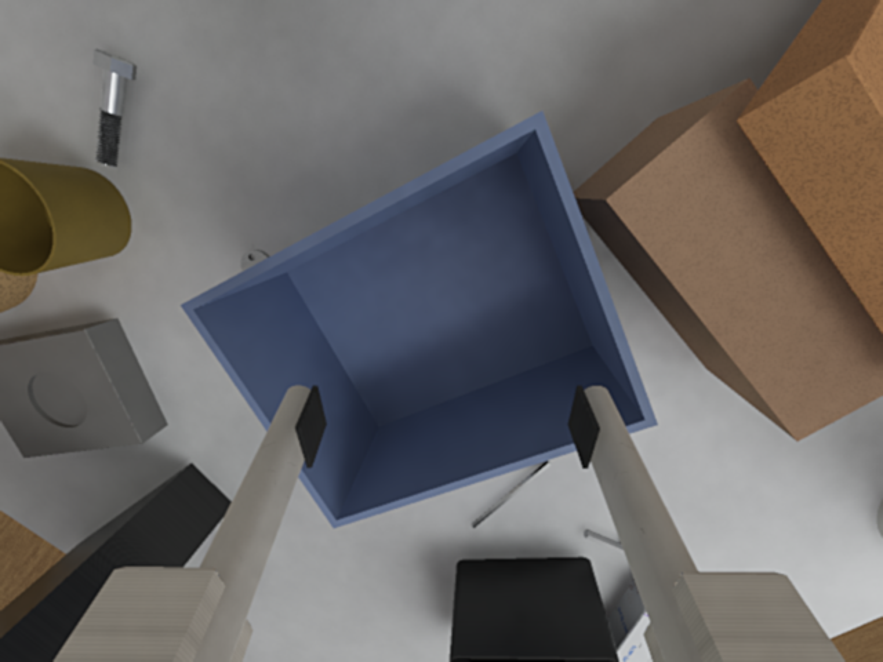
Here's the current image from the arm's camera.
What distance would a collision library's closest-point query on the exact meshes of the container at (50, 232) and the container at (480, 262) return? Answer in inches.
4
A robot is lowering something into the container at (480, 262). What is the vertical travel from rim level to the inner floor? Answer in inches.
3
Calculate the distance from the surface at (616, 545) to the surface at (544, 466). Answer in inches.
3
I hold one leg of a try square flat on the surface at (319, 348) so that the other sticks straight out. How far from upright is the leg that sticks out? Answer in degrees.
90
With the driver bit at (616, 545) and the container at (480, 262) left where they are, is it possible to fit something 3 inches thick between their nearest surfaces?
yes
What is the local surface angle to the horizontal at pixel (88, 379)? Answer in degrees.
0
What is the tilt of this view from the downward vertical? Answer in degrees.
20
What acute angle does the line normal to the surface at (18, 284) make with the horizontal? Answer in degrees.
10
